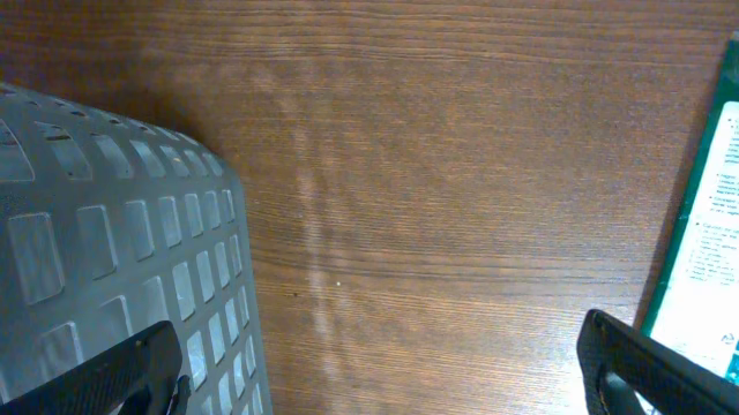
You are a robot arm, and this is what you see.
- camera depth of the point at (254,309): 30 centimeters.
- camera proximity the point at (471,338) vs the point at (105,149): The point at (105,149).
- closer one (the point at (222,113), the point at (604,70)): The point at (604,70).
- the point at (604,70) distance from the point at (254,309): 31 centimeters.
- the point at (315,175) distance to camera: 29 centimeters.
- Distance (the point at (315,175), the point at (465,62)): 14 centimeters.
- Distance (the point at (471,338), the point at (222,113)): 26 centimeters.
